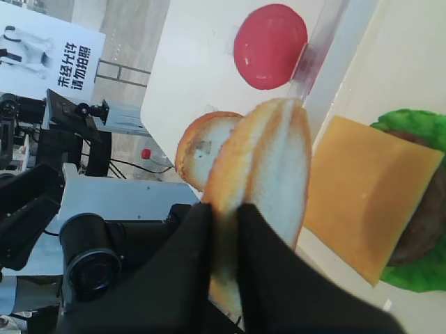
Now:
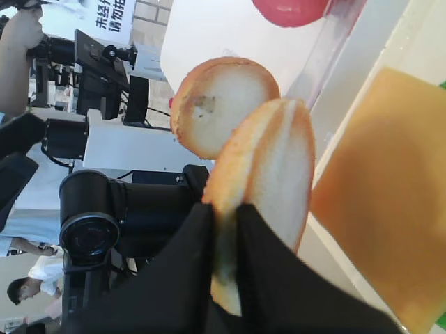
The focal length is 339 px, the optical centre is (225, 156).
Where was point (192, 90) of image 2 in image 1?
[195, 136]
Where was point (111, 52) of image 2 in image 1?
[84, 109]
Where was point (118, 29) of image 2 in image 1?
[81, 87]
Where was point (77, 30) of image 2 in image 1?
[48, 90]
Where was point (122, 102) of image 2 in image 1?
[83, 157]
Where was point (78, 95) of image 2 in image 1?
[36, 153]
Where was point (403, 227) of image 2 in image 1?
[358, 215]
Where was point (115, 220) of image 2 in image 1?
[117, 255]
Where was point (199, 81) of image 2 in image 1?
[200, 129]
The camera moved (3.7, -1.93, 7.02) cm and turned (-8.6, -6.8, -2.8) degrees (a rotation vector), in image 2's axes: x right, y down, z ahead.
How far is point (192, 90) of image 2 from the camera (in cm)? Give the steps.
In image 1: (195, 136)
Lens distortion: small
Without the rotation = (195, 136) rotated by (8.6, 6.8, 2.8) degrees = (237, 84)
Disparity in x = 237 - 192 = 45 px
Pixels from centre = 237 - 225 = 12 px
Depth = (focal length * move right - pixels from centre * move ahead) / disparity = (339 * 3.7 - 12 * 7.02) / 45 = (1254.3 - 84.24) / 45 = 1170.06 / 45 = 26.0 cm
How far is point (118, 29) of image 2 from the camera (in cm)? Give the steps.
In image 1: (81, 87)
Lens distortion: small
Without the rotation = (81, 87) rotated by (8.6, 6.8, 2.8) degrees = (126, 30)
Disparity in x = 126 - 118 = 8 px, too small to triangulate
Depth ~ 254.4 cm
